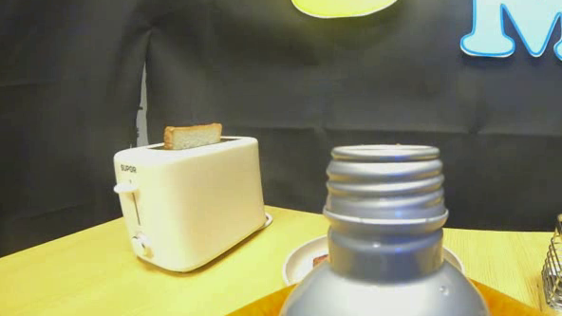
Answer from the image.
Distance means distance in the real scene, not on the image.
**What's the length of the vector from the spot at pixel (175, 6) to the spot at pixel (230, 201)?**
Best guess: 30.8 inches.

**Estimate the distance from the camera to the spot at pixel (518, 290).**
The camera is 7.8 inches from the spot at pixel (518, 290).

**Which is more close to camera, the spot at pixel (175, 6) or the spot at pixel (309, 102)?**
The spot at pixel (309, 102), it seems.

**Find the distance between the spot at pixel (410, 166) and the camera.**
I'd estimate 2.8 inches.

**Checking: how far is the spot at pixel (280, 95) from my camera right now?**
About 25.7 inches.

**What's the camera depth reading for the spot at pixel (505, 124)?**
17.1 inches, roughly.

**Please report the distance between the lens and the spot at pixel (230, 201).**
Around 16.6 inches.

